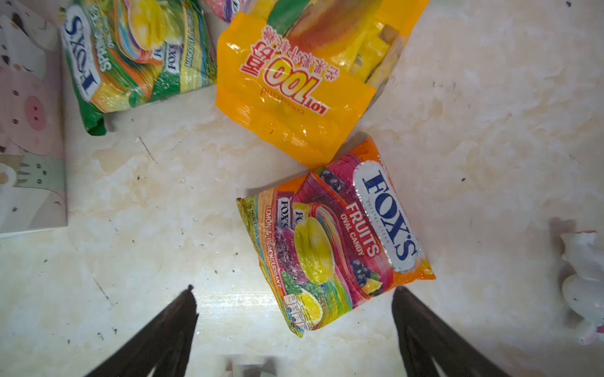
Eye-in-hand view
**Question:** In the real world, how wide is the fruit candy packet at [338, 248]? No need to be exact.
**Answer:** 14 cm

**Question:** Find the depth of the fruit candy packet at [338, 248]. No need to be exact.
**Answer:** 18 cm

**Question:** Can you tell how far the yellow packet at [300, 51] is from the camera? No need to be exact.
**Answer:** 17 cm

